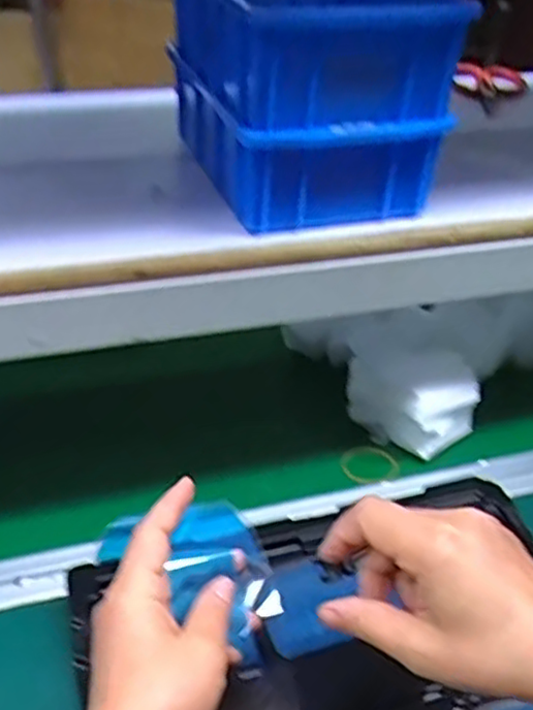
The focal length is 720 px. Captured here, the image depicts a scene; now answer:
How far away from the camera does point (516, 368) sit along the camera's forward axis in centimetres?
75.2

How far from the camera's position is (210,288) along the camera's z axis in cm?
43.6

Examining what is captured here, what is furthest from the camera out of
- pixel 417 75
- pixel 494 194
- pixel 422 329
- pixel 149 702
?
pixel 422 329

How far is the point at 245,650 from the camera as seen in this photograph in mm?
426

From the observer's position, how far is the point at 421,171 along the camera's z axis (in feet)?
1.480

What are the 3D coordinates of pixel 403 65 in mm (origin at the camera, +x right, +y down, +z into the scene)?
(73, -153, 397)

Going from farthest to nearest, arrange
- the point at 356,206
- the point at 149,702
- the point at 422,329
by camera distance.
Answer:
the point at 422,329, the point at 356,206, the point at 149,702

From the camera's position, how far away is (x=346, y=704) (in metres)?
0.403

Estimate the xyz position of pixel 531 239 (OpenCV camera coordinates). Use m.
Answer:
(0.179, -0.077, 0.496)

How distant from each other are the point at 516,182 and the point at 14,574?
0.469m

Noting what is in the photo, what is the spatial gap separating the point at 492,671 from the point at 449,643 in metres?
0.020

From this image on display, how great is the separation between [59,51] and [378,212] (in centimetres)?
253.3

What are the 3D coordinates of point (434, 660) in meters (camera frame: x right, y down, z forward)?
(0.074, 0.136, 0.312)

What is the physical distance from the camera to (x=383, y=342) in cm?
63.4

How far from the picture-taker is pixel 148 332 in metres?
0.438

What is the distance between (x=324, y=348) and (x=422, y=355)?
4.63 inches

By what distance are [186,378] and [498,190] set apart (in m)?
0.321

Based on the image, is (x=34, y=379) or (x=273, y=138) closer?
(x=273, y=138)

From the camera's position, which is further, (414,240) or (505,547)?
(414,240)

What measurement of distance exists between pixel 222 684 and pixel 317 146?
291 mm

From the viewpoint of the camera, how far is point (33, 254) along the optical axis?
46.5 centimetres

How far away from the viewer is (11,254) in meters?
0.466

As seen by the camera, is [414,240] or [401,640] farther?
[414,240]
